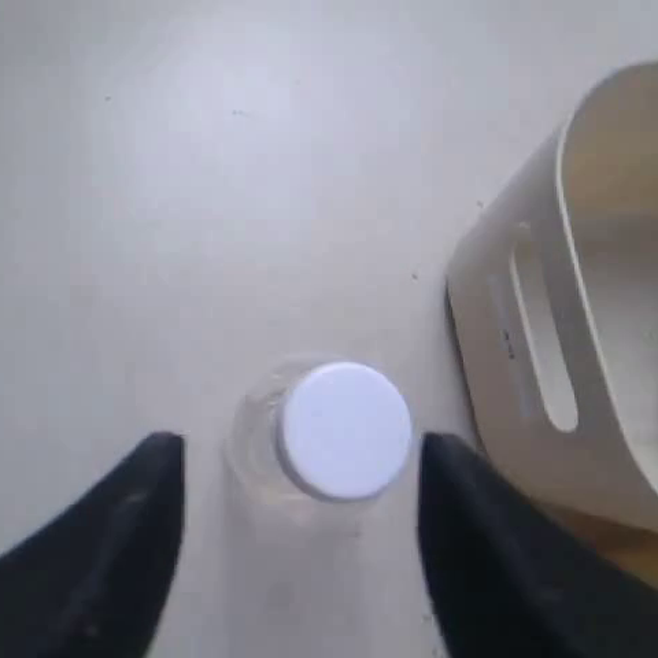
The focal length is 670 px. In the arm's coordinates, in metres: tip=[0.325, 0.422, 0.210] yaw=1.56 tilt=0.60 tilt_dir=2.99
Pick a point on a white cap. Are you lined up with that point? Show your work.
White cap: pixel (346, 424)
Spot straight below the gripper: (279, 474)
Gap right in the image ~ 0.018 m
Gap up in the image ~ 0.013 m
Image right, in the arm's axes = (cos(yaw), sin(yaw)) = (cos(1.56), sin(1.56)) = (0.011, 1.000)
Image up, in the arm's axes = (-sin(yaw), cos(yaw)) = (-1.000, 0.011)
Move = gap right * image right + gap up * image up = 0.018 * (0.011, 1.000) + 0.013 * (-1.000, 0.011) = (-0.013, 0.018) m
New position = tip + move = (0.325, 0.422) + (-0.013, 0.018) = (0.312, 0.440) m
Length of the move = sqrt((-0.013)**2 + 0.018**2) = 0.022 m
Lined up (within 0.02 m)? 0.022 >= 0.02, so no
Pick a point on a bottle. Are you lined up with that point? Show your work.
Bottle: pixel (318, 442)
Spot straight below the gripper: (279, 474)
Gap right in the image ~ 0.011 m
Gap up in the image ~ 0.008 m
Image right, in the arm's axes = (cos(yaw), sin(yaw)) = (cos(1.56), sin(1.56)) = (0.011, 1.000)
Image up, in the arm's axes = (-sin(yaw), cos(yaw)) = (-1.000, 0.011)
Move = gap right * image right + gap up * image up = 0.011 * (0.011, 1.000) + 0.008 * (-1.000, 0.011) = (-0.008, 0.011) m
New position = tip + move = (0.325, 0.422) + (-0.008, 0.011) = (0.317, 0.433) m
Length of the move = sqrt((-0.008)**2 + 0.011**2) = 0.014 m
Lined up (within 0.02 m)? 0.014 < 0.02, so yes
